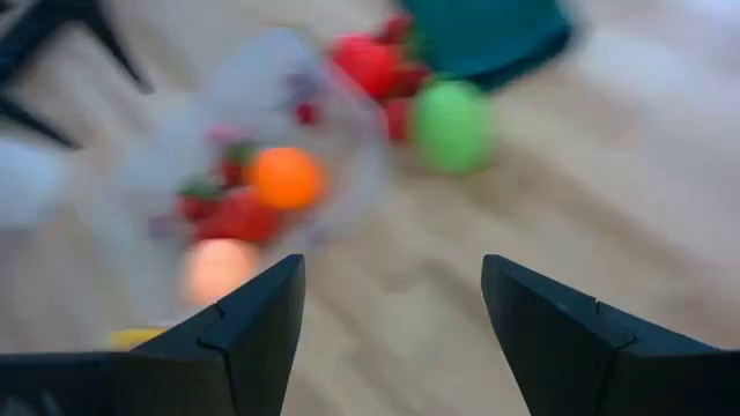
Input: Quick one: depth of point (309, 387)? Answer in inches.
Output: around 10.8 inches
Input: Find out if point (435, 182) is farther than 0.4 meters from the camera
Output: no
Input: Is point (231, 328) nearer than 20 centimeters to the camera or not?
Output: yes
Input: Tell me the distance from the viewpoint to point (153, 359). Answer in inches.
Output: around 1.6 inches
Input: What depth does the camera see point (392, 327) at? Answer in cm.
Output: around 27.0 centimeters
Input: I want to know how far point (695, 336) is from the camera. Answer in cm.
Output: around 22.0 centimeters
